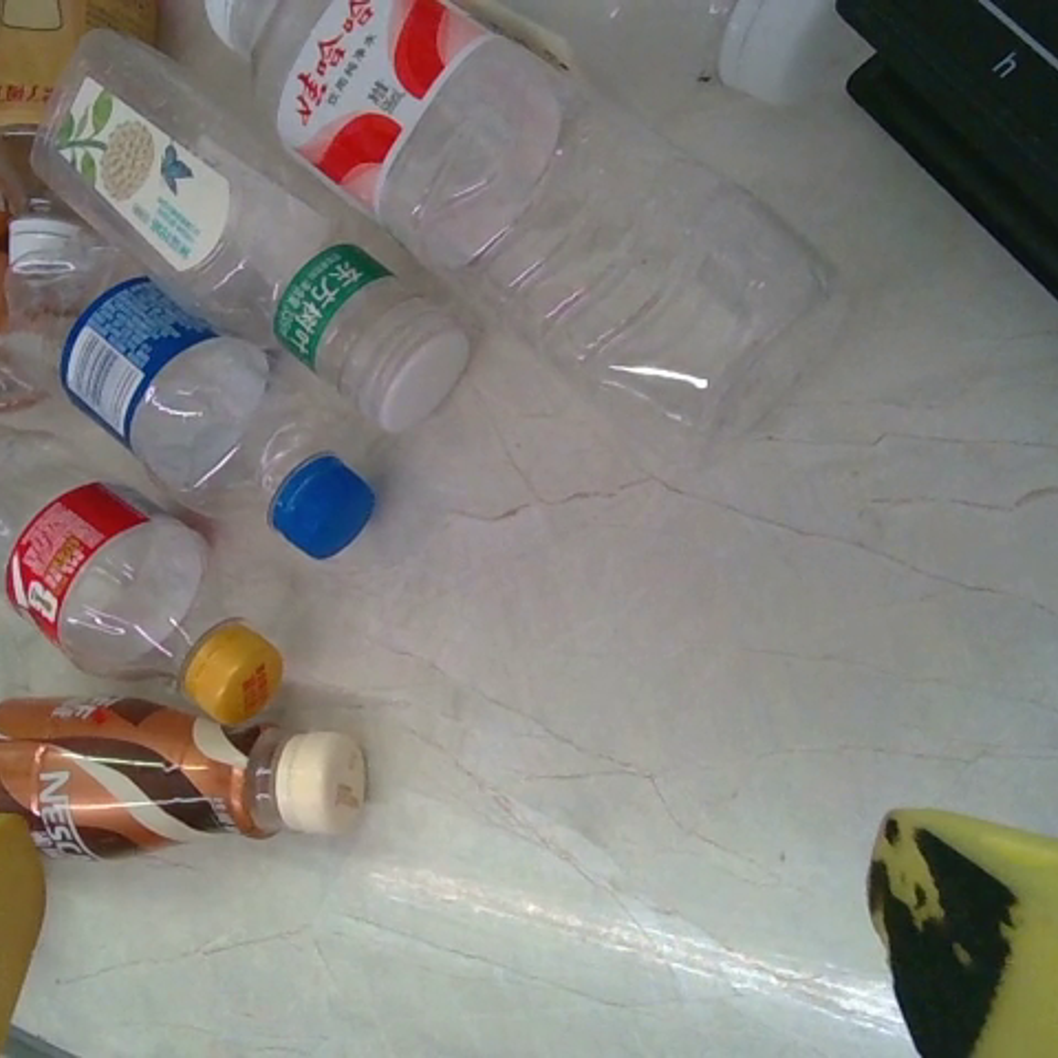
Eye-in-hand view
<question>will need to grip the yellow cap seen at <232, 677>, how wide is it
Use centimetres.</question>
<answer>3.0 centimetres</answer>
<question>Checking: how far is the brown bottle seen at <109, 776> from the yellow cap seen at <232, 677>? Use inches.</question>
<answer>2.3 inches</answer>
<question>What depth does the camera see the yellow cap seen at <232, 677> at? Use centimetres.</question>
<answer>27.3 centimetres</answer>
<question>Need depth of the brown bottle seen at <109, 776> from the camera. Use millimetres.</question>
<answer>286 millimetres</answer>
